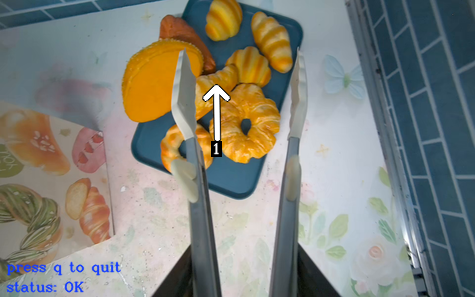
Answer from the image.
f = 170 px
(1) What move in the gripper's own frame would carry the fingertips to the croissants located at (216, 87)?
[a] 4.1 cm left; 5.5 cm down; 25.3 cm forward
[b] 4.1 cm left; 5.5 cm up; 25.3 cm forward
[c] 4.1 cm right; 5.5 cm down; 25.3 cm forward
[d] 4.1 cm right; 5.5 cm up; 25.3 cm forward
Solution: b
